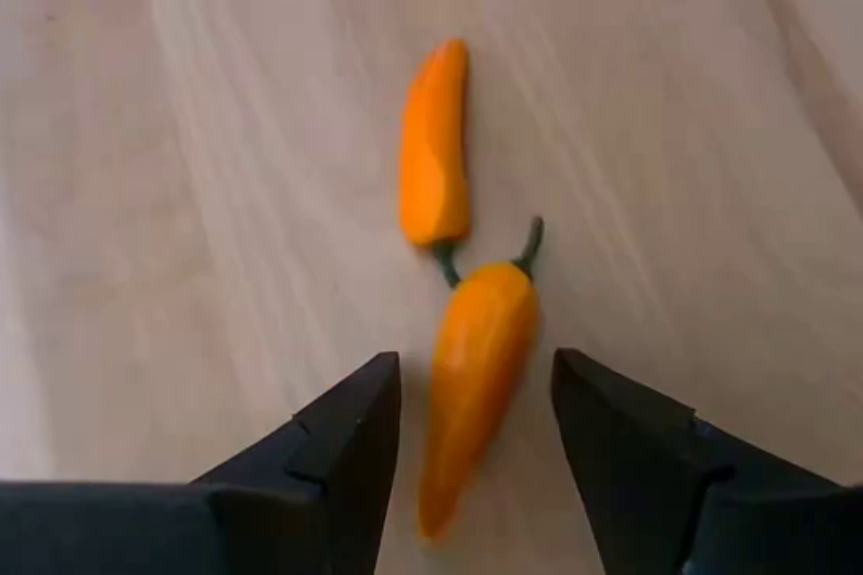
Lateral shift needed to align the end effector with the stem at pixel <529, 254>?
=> 0.4 inches to the right.
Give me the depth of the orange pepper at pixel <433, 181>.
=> 4.3 inches.
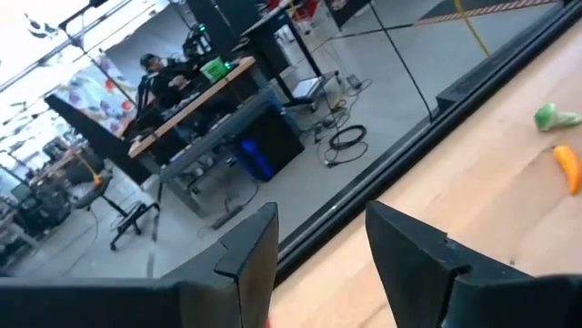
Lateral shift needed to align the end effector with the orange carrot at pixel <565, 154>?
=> 9.8 inches to the right.
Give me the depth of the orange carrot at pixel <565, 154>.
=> 11.0 inches.
